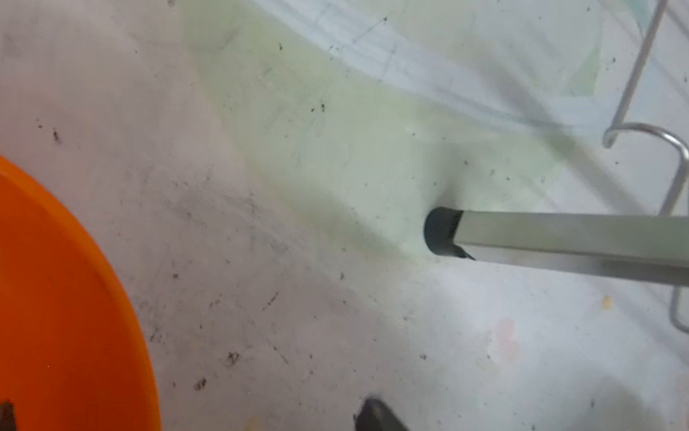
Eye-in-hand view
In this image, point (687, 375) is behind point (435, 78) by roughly 10.1 cm.
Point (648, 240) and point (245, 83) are 10.7 cm apart.
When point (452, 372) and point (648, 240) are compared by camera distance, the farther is point (452, 372).
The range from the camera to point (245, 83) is 15.6 cm.
